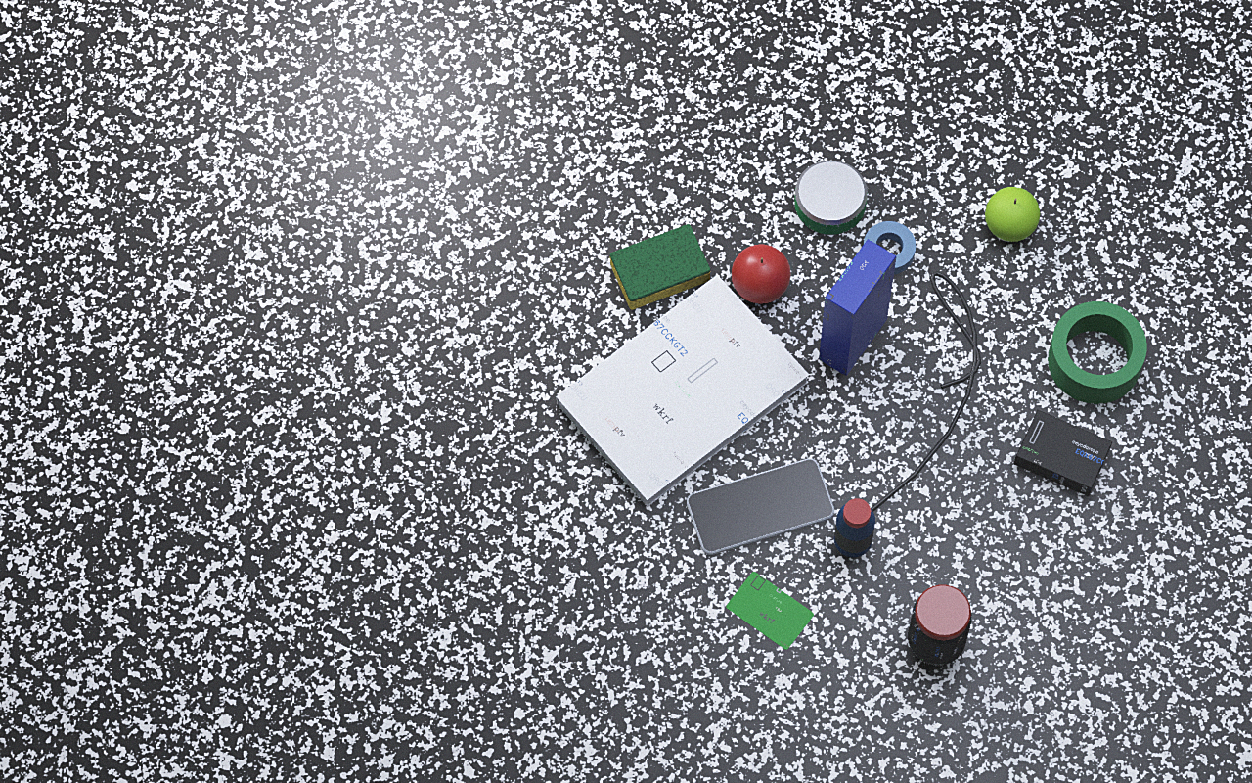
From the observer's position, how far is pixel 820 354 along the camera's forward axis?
3616 mm

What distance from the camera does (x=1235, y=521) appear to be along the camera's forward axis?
354.5cm

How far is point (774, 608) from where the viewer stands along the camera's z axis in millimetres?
3513

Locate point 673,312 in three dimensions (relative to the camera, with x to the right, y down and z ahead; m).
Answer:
(0.055, -0.092, 3.631)

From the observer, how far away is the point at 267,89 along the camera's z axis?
12.401 ft

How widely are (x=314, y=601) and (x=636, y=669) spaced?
1.223ft

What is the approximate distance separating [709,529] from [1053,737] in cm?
45.0

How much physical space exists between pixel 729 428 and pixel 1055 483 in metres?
0.378

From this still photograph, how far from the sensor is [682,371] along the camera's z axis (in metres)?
3.603

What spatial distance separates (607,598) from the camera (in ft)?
11.556

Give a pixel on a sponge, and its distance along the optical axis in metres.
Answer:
[659,266], 3.646 metres

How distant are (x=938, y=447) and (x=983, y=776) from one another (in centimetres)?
38.9

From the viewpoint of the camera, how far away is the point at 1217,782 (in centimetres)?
342.8

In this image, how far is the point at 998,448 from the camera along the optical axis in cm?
358.4

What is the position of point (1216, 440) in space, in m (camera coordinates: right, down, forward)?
(0.677, 0.057, 3.583)

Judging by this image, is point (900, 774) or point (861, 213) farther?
point (861, 213)
